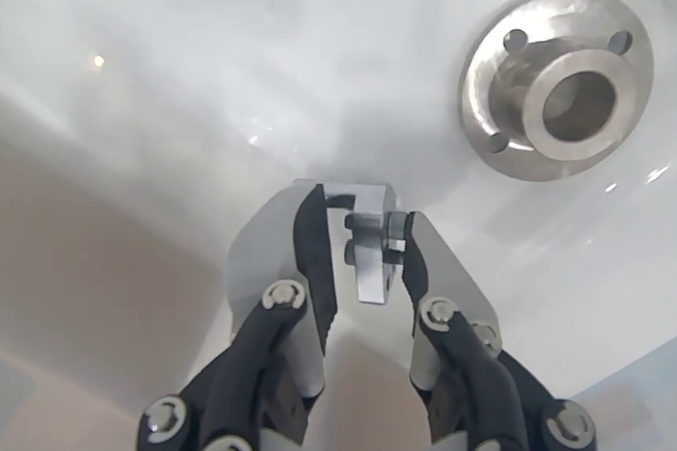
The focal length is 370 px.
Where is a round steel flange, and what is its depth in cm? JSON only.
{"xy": [542, 103], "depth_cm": 10.3}
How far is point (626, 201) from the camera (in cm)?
13.2
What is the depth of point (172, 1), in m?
0.109
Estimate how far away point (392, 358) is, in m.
0.190
